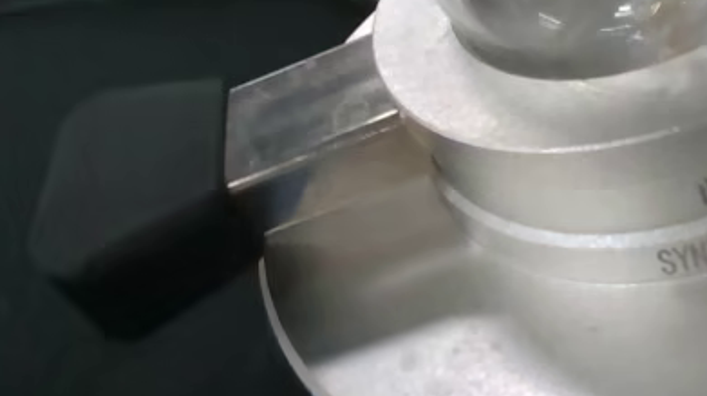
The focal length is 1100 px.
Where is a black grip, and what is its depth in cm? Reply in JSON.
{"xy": [145, 205], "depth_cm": 16.6}
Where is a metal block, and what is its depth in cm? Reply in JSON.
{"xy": [668, 201], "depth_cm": 14.3}
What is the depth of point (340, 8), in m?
0.404
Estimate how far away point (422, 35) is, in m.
0.166
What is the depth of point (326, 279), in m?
0.178
